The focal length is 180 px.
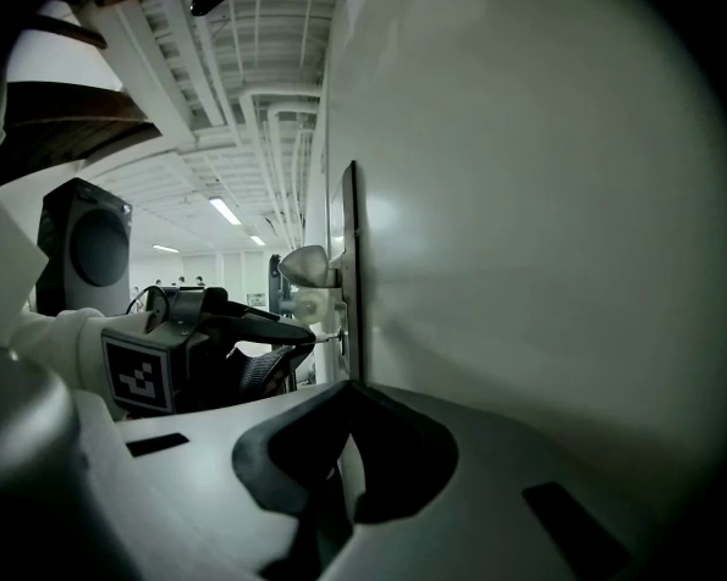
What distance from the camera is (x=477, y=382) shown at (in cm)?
6.6

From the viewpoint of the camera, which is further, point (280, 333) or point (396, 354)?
point (280, 333)

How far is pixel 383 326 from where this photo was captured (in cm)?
14.7

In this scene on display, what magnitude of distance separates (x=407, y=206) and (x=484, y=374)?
96mm

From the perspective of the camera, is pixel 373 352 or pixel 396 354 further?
pixel 373 352

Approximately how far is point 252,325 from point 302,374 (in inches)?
92.81

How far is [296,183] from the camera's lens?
196.7 centimetres

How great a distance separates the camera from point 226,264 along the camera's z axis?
4680mm

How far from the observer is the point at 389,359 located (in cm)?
14.0

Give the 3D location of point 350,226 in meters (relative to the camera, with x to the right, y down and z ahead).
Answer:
(-0.013, -0.066, 0.184)

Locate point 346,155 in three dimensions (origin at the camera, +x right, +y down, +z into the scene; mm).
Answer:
(-20, -175, 208)

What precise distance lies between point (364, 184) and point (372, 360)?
16.9 centimetres

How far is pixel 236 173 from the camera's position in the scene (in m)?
1.881

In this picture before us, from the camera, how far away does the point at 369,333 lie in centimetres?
17.5

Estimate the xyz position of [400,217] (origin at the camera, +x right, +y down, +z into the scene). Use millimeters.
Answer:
(24, -47, 115)

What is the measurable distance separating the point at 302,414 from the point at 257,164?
2.692 metres

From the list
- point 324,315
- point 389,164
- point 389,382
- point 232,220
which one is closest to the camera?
point 389,164

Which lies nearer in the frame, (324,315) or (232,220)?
(324,315)

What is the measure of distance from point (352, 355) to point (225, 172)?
284.6cm

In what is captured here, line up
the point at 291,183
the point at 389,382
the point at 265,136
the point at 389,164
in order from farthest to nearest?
the point at 291,183 → the point at 265,136 → the point at 389,382 → the point at 389,164

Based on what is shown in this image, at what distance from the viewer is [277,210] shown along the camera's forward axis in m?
2.647

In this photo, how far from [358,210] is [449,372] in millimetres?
165

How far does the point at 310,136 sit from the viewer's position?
1371 millimetres
